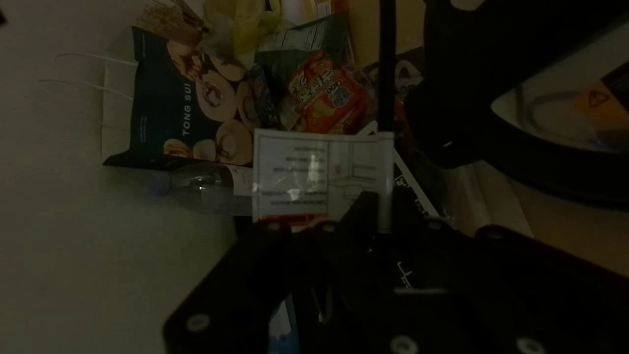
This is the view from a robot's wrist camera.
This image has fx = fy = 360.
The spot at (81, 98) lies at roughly 605 millimetres from the camera.
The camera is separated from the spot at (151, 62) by 582 millimetres.
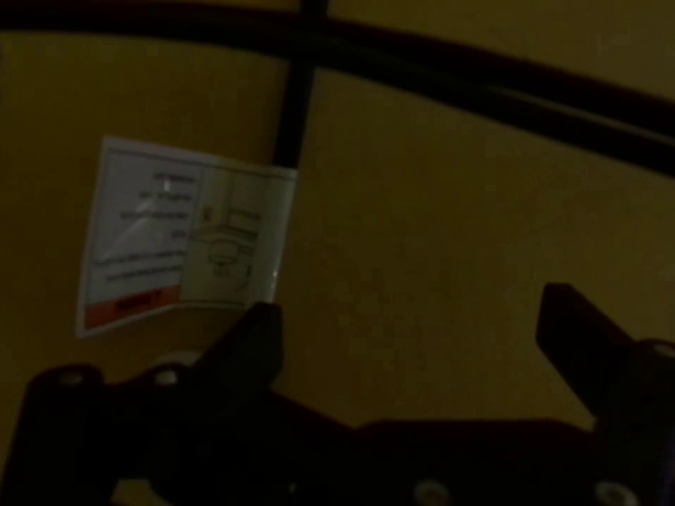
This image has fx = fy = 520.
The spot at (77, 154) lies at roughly 136 millimetres from the camera.
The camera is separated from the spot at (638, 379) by 103 millimetres.
